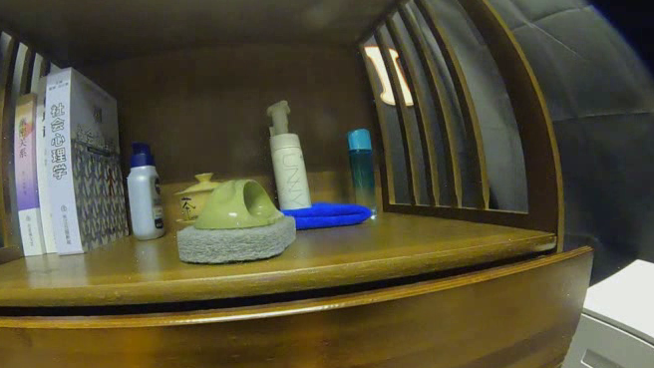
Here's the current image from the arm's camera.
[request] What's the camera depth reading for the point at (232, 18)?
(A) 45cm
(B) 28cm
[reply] (A) 45cm
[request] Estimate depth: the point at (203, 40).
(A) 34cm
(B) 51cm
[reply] (B) 51cm
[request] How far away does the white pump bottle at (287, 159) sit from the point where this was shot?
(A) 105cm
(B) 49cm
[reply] (B) 49cm
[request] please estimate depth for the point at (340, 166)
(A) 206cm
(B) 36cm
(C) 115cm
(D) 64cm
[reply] (D) 64cm
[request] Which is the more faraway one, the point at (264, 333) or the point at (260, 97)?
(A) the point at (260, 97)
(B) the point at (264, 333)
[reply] (A) the point at (260, 97)
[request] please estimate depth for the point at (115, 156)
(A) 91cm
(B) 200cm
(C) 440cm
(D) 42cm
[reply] (D) 42cm
